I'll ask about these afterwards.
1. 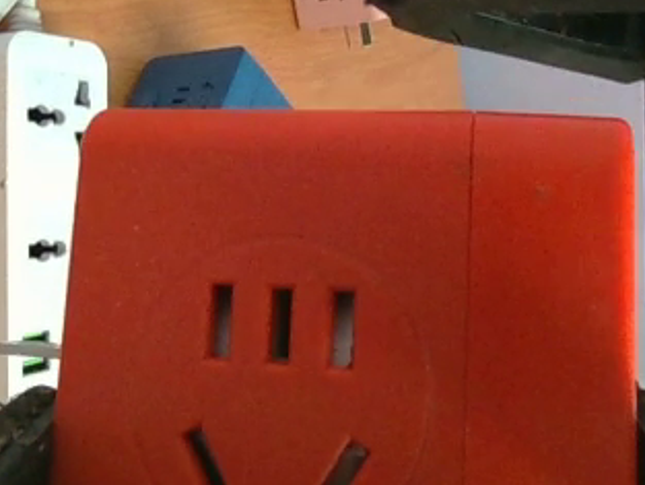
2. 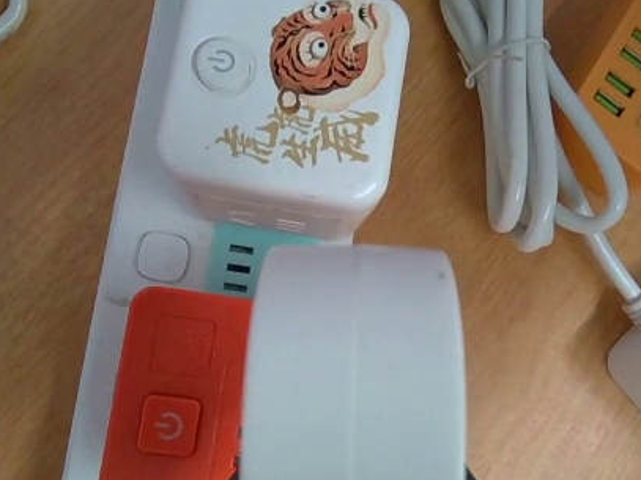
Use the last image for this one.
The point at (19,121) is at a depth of 9.0 inches.
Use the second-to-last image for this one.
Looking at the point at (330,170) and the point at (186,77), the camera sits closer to the point at (330,170).
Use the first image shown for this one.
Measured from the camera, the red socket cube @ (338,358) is 3.2 inches away.
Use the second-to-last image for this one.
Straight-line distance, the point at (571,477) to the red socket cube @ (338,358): 0.9 inches.
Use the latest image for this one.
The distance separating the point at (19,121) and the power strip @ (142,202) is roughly 2.6 inches.
